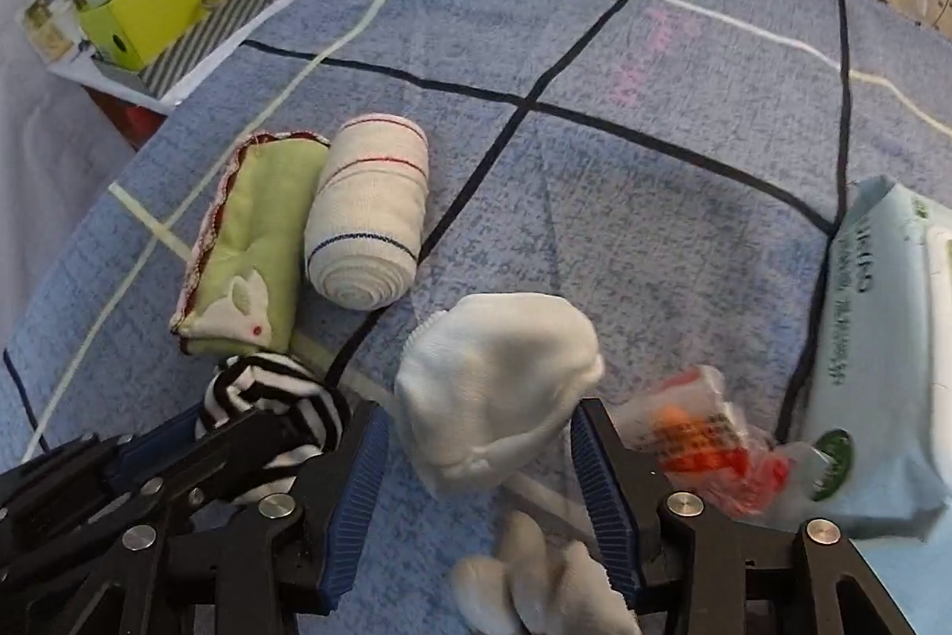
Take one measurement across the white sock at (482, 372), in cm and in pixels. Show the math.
Real size ≈ 4.9 cm
Edge pixels: (435, 313), (544, 448)
Size in pixels = √((544 − 435)² + (448 − 313)²) = 174 px
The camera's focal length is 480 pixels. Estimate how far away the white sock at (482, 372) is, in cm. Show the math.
Distance from the camera = focal length × real size ÷ size in pixels = 480 × 4.9 ÷ 174 = 13.5 cm
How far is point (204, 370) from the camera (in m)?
0.20
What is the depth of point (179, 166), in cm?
28.0
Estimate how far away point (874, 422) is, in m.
0.10
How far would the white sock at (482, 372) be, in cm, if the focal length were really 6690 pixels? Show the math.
Distance from the camera = focal length × real size ÷ size in pixels = 6690 × 4.9 ÷ 174 = 188.4 cm
